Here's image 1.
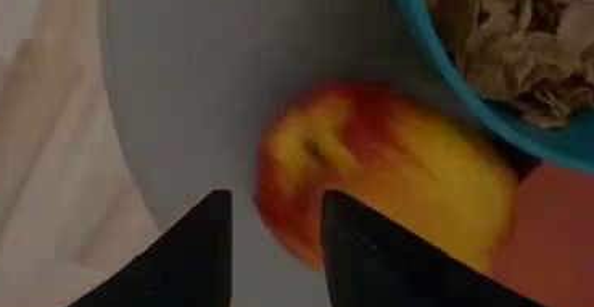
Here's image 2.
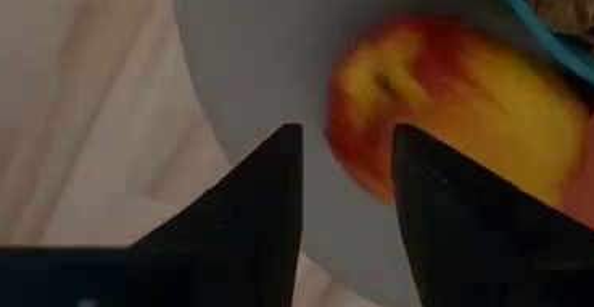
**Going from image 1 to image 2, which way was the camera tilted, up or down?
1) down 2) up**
1

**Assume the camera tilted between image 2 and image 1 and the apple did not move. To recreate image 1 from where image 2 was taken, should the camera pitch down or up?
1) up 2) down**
1

